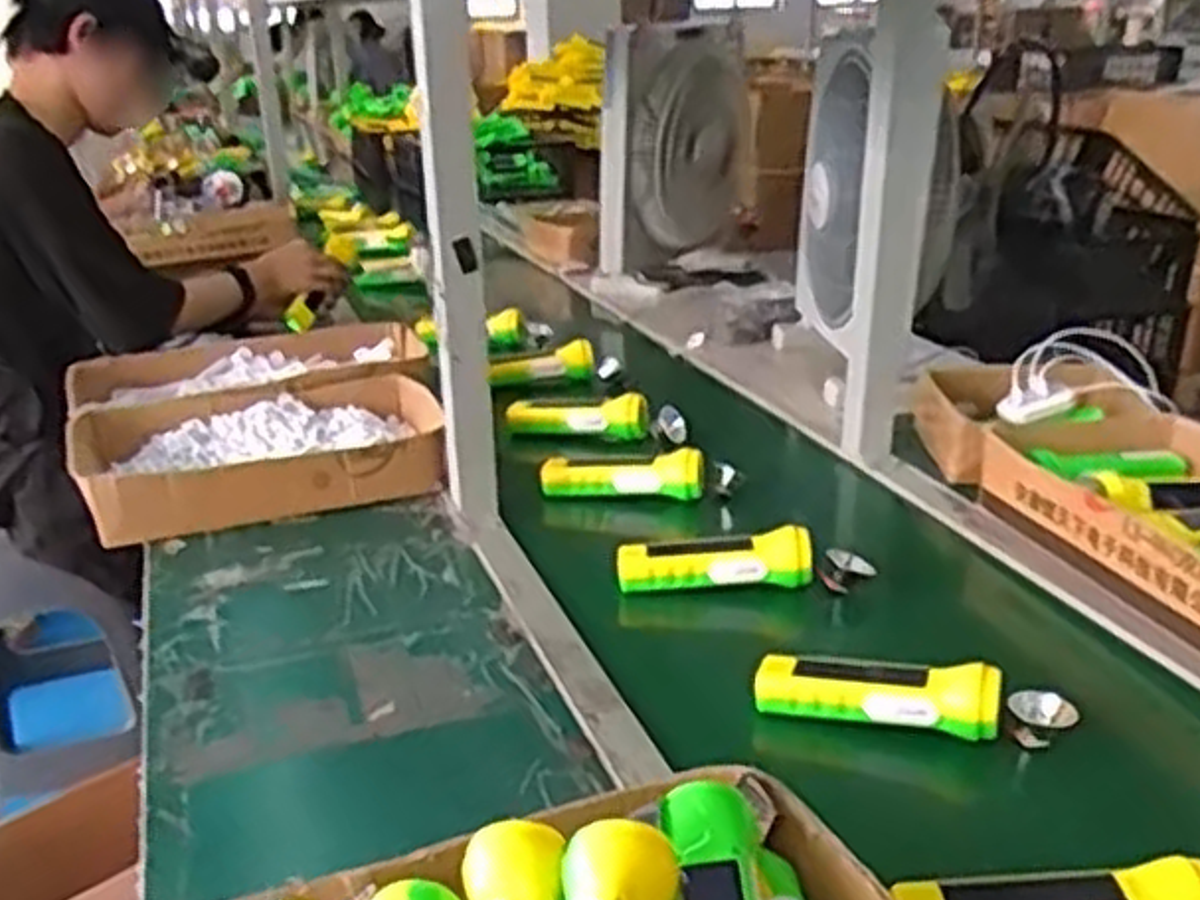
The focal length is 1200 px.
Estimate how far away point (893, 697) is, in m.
0.817
